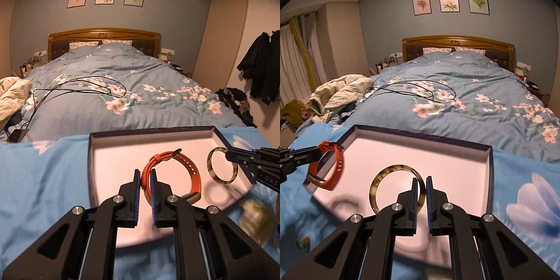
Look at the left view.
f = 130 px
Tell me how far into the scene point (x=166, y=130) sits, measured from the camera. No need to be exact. 27 centimetres
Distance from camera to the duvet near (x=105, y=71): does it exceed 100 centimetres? no
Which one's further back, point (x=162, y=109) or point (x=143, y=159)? point (x=162, y=109)
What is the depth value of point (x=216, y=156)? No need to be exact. 27 centimetres
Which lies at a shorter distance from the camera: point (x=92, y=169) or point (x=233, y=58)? point (x=92, y=169)
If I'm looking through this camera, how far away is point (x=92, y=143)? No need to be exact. 23 centimetres
